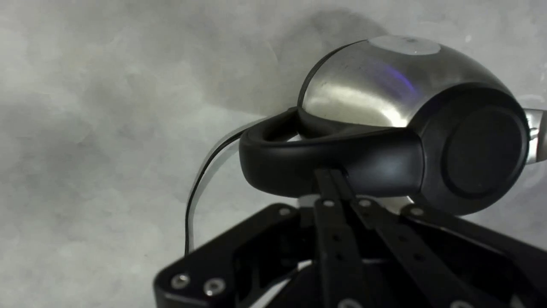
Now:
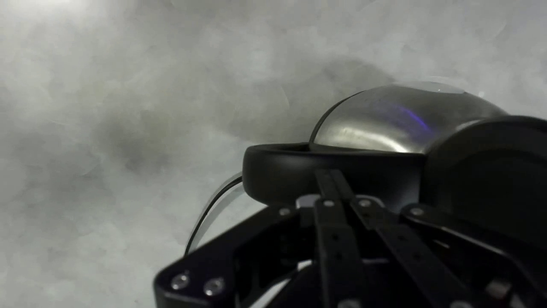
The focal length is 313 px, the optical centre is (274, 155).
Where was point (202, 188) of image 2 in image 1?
[197, 149]
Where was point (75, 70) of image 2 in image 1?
[51, 35]
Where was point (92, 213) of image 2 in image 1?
[92, 179]
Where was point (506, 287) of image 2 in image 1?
on the gripper
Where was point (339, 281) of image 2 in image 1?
on the gripper
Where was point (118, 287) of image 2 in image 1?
[127, 245]
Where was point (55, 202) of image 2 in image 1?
[53, 172]
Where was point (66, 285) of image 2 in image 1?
[77, 246]
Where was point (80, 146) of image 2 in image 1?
[69, 115]
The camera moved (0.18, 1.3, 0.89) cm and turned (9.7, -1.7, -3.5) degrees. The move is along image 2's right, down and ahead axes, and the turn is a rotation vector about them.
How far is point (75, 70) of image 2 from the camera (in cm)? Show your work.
In image 1: (51, 35)
Lens distortion: small
Corrected for the turn = (51, 35) rotated by (-9.7, 1.7, 3.5) degrees = (81, 82)
Disparity in y = 82 − 70 = 12 px
Pixels from centre = 82 − 155 = -73 px
Depth = (focal length × move down − pixels from centre × move ahead) / disparity = (313 × 1.3 − (-73) × 0.89) / 12 = (406.9 − (-64.97)) / 12 = 471.87 / 12 = 39.3 cm
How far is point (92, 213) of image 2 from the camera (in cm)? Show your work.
In image 1: (92, 179)
Lens distortion: small
Corrected for the turn = (92, 179) rotated by (-9.7, 1.7, 3.5) degrees = (97, 221)
Disparity in y = 221 − 213 = 8 px, too small to triangulate
Estimated depth ≈ 41.6 cm
